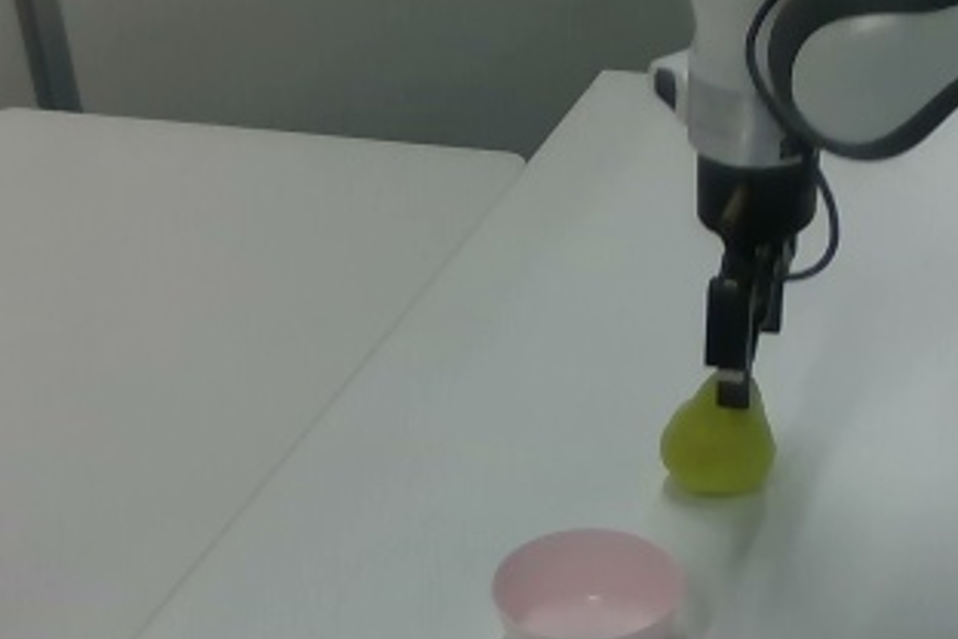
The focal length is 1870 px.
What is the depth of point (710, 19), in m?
1.07
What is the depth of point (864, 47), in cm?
94.1
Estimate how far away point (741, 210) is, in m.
1.13
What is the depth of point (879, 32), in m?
0.94
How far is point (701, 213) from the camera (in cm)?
116.1
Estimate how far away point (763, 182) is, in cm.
111.9
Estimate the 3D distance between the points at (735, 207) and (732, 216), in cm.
0.7
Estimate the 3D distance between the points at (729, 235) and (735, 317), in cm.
5.1
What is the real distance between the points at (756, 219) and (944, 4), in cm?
23.0
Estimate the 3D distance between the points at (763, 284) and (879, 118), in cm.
22.4
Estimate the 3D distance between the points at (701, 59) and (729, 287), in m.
0.14
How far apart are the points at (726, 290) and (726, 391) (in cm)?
8.3
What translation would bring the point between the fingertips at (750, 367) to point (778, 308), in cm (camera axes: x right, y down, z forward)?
2.1, -4.1, 1.6
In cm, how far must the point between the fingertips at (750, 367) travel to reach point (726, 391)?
5.9
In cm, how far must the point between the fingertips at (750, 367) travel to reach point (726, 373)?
6.4
